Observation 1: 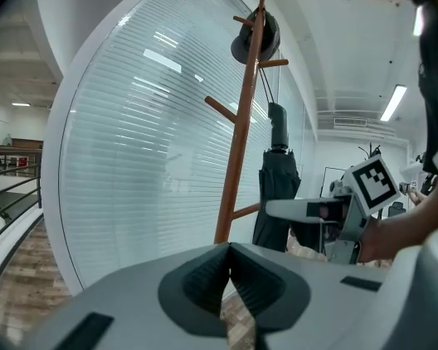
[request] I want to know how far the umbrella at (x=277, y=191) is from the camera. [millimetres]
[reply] approx. 181 millimeters
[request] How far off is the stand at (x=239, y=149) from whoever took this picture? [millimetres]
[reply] approx. 253 millimeters
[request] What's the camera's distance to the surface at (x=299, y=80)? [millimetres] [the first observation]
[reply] approx. 1283 millimeters
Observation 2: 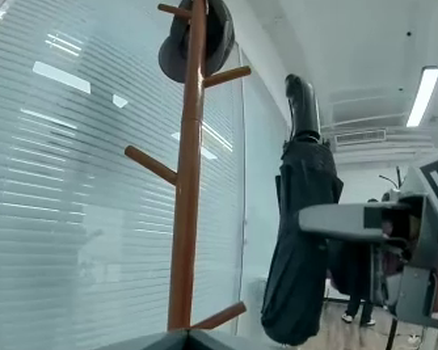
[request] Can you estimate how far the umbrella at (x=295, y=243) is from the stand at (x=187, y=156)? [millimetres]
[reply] approx. 175 millimeters
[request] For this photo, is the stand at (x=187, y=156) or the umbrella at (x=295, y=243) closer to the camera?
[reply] the umbrella
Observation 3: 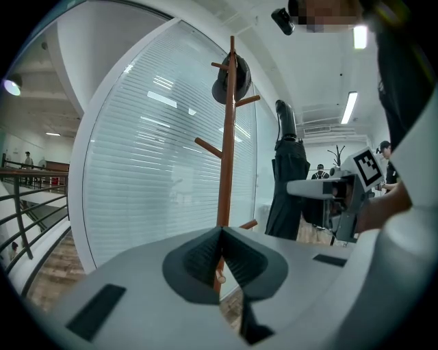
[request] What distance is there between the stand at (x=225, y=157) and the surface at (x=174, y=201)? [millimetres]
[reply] approx. 304 millimeters
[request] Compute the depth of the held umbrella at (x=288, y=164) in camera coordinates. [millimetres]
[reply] approx. 171 millimeters
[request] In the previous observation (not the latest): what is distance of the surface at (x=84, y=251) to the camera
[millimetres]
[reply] approx. 333 millimeters
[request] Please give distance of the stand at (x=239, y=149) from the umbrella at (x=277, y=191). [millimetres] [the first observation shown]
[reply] approx. 117 millimeters
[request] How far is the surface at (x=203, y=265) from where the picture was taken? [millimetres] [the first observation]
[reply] approx. 70 millimeters
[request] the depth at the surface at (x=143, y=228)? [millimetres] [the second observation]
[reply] approx. 476 millimeters
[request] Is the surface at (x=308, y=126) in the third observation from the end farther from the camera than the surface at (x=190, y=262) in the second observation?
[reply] yes
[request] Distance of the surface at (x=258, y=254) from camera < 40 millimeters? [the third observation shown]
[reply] no
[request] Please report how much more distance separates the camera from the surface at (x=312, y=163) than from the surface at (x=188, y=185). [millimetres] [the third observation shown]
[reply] approx. 2107 millimeters
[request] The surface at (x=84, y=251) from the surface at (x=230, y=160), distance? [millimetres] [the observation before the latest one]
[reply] approx. 715 millimeters
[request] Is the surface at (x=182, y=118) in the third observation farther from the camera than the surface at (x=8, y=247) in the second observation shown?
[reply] yes
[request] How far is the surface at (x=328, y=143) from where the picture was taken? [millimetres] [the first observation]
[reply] approx. 2630 millimeters
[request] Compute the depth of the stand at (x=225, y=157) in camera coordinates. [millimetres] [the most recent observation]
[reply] approx. 259 millimeters
